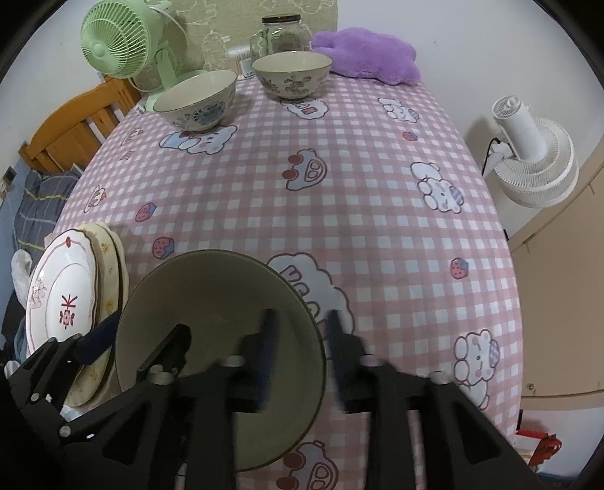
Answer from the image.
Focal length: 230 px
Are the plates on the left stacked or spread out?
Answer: Stacked together
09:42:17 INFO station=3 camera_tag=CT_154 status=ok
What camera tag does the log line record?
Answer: The camera tag recorded is CT_154.
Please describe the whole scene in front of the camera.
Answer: A table with a checked, cartoon-printed cloth fills most of the view, with two patterned bowls, a jar and a purple plush item at its far end. Black gripper parts and a large round dish are close to the camera, with a stack of plates on the left. A green fan stands at the back left, and a white fan is on the wall to the right.
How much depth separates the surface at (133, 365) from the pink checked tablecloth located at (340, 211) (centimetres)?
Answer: The pink checked tablecloth located at (340, 211) is farther from the camera than the surface at (133, 365) by 11.0 cm.
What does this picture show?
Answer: It shows a black gripper by a large round dish at a table with a checked cloth, with bowls, plates and fans around it.
